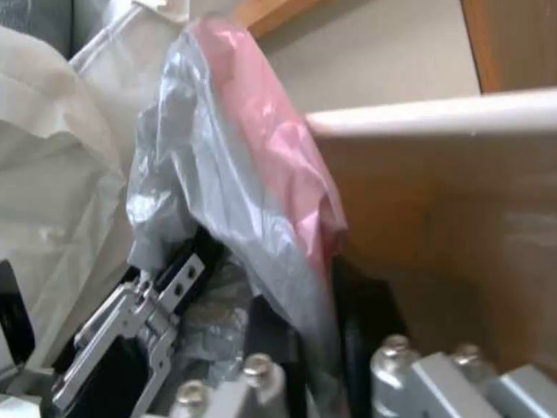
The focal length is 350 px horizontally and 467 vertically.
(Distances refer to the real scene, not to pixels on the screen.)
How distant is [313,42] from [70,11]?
0.488 m

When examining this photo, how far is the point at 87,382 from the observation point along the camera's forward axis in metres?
0.162

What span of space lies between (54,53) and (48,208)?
0.441ft

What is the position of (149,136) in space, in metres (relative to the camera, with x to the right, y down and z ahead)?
(-0.056, -0.024, 0.157)

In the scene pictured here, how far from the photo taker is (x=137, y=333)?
0.181 m

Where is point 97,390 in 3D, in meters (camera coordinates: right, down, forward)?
(-0.084, 0.063, 0.164)

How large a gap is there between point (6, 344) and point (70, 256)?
29.4 centimetres

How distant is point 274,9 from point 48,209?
0.303m

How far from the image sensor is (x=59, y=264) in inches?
16.44

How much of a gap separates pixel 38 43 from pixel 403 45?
1.270 feet

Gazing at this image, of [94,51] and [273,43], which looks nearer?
[273,43]

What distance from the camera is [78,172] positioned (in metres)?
0.418

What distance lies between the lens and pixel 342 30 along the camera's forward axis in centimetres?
29.4

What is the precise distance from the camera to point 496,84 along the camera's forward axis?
25.8cm

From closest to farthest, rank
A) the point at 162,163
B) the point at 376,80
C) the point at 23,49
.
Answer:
1. the point at 162,163
2. the point at 376,80
3. the point at 23,49

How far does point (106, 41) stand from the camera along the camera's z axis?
1.674 feet

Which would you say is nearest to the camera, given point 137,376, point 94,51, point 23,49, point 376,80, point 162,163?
point 162,163

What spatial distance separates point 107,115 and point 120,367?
382 millimetres

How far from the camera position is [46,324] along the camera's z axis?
414mm

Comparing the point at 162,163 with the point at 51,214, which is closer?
the point at 162,163

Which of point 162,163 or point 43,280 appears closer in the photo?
point 162,163

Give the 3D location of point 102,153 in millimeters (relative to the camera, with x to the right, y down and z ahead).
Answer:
(-203, -47, 419)

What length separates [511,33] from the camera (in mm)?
274
